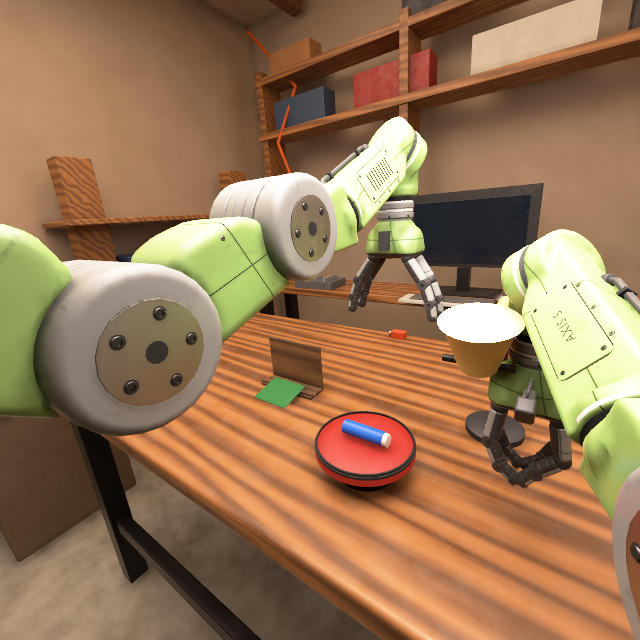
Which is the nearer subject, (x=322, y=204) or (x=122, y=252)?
(x=322, y=204)

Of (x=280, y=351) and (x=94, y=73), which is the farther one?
(x=94, y=73)

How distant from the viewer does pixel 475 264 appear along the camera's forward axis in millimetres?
1695

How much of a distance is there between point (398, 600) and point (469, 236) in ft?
5.339

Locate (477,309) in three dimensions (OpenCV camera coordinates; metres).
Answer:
(0.190, -0.013, 0.394)

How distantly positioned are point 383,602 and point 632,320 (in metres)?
0.405

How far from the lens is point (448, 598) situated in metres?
0.395

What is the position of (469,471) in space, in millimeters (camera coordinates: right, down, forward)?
(266, 270, 582)

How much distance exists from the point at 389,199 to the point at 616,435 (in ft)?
1.384

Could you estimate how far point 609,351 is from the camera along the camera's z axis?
0.221 metres

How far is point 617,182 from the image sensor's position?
1905 mm

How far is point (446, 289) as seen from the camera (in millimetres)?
1829

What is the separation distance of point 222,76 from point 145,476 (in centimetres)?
315.2

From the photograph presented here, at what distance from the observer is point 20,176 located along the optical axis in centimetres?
186.2

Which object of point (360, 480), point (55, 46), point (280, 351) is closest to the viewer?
point (360, 480)

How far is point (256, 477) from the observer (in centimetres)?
60.4

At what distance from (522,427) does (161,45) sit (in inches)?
127.37

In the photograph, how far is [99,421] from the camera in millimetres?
167

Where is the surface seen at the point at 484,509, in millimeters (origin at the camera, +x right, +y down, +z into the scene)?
(255, 294, 507)

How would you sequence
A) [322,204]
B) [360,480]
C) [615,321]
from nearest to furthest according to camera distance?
[615,321] < [322,204] < [360,480]

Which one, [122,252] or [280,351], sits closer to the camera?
[280,351]

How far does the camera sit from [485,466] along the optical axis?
0.590 metres

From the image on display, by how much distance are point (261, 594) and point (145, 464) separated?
2.842ft
